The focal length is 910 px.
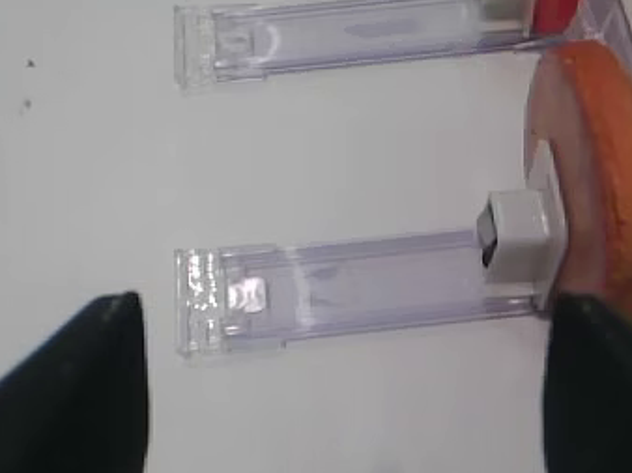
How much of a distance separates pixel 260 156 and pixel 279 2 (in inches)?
3.01

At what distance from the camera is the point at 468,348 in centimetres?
31.9

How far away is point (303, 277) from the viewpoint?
1.096 ft

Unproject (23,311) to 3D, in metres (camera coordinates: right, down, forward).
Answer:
(-0.104, 0.026, 0.336)

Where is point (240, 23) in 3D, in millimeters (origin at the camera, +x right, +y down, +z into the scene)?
(-33, -91, 384)

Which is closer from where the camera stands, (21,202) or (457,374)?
(457,374)

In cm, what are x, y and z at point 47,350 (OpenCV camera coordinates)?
(-2.9, 1.2, 10.3)

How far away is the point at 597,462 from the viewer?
0.332ft

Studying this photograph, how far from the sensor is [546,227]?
0.29 metres

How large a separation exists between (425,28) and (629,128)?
15.4cm

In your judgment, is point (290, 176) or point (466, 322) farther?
point (290, 176)

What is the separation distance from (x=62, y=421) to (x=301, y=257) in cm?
24.6

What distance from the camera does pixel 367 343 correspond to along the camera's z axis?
0.32 meters

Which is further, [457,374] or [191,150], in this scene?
[191,150]

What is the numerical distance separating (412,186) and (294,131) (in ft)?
0.17

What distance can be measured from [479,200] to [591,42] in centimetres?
9.0

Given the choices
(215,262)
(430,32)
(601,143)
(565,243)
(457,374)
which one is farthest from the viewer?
(430,32)

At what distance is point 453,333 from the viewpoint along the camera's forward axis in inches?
12.67

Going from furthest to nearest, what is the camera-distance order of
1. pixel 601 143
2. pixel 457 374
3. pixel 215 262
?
pixel 215 262, pixel 457 374, pixel 601 143

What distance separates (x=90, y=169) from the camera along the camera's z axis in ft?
1.18

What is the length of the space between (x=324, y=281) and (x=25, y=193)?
0.398 ft

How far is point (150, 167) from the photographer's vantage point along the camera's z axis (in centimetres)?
35.7

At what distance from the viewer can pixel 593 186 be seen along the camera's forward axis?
9.70 inches
